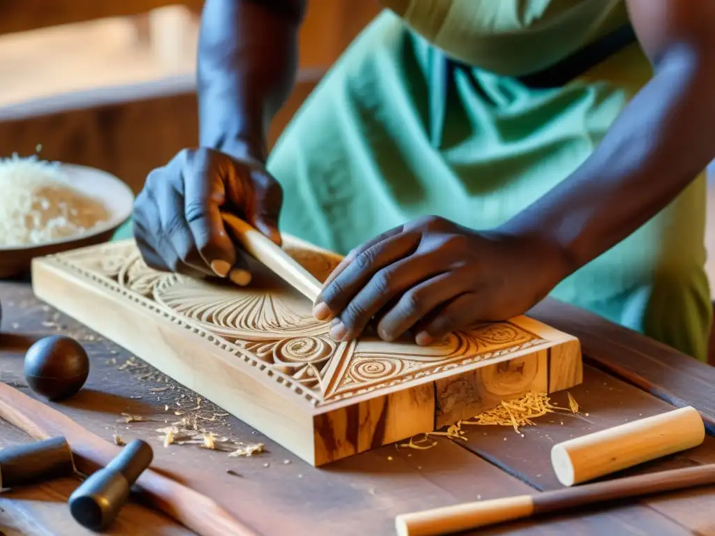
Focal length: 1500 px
**What's the minimum gripper opening that fits around the wooden dowel near <627, 445> in cm?**
2.7 centimetres

**I need the length of the wooden dowel near <627, 445>. Give it in cm.**
10.1 centimetres

